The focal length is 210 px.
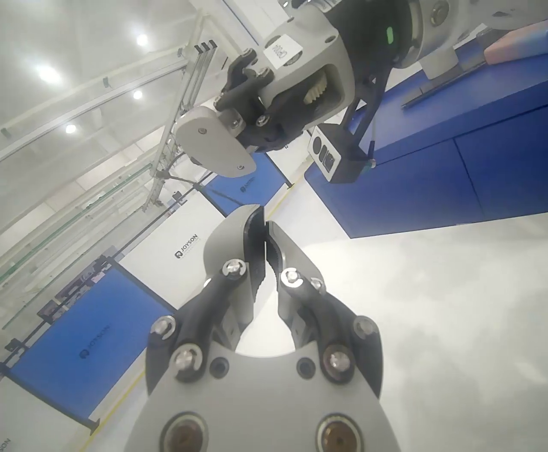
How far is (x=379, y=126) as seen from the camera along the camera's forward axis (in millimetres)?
476

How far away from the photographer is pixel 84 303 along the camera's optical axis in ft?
7.041

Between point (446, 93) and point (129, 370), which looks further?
point (129, 370)

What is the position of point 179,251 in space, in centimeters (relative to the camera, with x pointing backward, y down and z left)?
(-279.5, 34.9, 119.4)

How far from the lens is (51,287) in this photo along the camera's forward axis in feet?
15.752

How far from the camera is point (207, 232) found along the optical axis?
3.038m

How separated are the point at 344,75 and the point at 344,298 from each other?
13.55 inches

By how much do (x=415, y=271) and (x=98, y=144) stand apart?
6.749 meters

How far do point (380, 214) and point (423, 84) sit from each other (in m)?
0.337

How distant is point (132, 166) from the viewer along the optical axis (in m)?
6.154

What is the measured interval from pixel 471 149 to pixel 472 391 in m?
0.323

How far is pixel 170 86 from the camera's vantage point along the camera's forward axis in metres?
4.978

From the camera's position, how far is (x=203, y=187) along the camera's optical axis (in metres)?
3.077

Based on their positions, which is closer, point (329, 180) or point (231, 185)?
point (329, 180)

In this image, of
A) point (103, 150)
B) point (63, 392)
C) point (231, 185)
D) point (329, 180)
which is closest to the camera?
point (329, 180)

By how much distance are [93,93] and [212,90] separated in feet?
10.615

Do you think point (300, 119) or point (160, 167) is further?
point (160, 167)

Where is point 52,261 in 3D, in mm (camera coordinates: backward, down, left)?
(-4948, 915, 5534)

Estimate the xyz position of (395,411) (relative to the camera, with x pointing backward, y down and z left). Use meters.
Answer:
(-0.201, 0.197, -0.138)

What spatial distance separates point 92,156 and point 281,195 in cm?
485.8

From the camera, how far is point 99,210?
18.557 feet

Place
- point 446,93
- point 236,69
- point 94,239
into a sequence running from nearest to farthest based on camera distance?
point 236,69 → point 446,93 → point 94,239

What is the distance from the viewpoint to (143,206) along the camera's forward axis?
6637 mm
